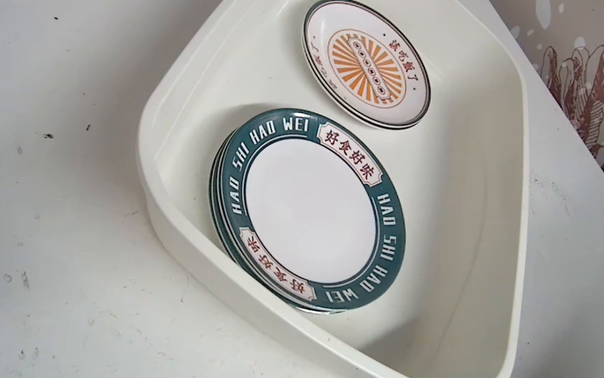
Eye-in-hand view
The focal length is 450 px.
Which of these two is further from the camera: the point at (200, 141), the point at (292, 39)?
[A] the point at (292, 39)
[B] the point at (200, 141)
A
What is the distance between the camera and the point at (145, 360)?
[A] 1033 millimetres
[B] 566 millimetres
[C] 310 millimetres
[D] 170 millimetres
C
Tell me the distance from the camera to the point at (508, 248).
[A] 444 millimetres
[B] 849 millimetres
A
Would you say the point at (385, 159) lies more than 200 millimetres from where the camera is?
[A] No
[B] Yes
B
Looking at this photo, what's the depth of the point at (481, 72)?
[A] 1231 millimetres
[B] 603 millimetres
B
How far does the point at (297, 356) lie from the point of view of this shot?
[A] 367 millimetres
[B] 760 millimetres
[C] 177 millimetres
A
